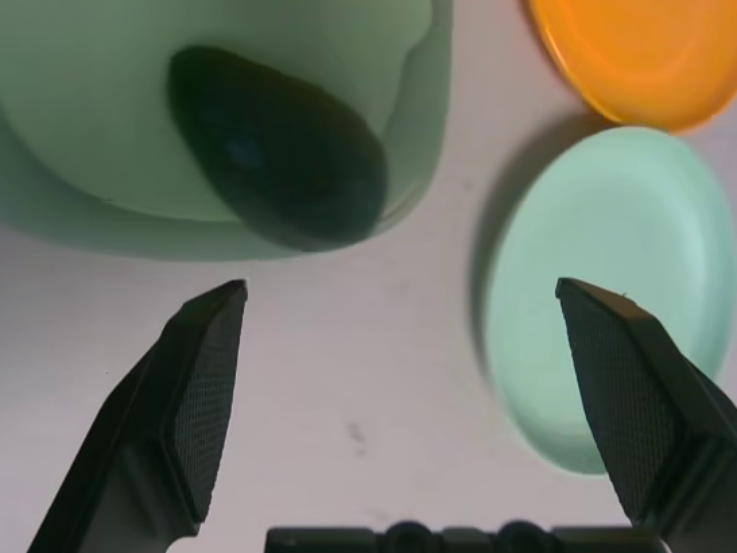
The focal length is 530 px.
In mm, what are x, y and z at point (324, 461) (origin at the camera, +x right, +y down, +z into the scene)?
(-21, 87, 251)

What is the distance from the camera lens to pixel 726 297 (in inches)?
13.15

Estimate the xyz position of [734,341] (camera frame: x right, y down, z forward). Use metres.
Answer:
(0.242, 0.043, 0.352)

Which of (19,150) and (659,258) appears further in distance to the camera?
(659,258)

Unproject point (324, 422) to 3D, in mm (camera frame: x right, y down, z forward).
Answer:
(-21, 68, 248)

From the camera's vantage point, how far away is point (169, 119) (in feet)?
0.667

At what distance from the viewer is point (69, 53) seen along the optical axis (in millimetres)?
187

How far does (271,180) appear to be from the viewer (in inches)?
8.09

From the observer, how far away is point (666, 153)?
0.289 m

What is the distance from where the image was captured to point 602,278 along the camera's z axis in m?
0.300

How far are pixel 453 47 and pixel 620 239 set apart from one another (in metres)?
0.144

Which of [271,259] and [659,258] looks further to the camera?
[659,258]

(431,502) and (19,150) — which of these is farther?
(431,502)

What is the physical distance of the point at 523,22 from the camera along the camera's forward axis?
26.3cm

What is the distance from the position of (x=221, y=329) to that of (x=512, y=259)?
0.197 metres

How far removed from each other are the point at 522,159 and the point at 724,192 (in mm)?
149

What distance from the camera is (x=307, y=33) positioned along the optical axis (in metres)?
0.220

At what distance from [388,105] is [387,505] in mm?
194

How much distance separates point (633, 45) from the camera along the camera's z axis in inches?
11.25

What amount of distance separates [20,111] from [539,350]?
0.259 m

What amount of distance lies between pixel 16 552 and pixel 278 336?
131mm
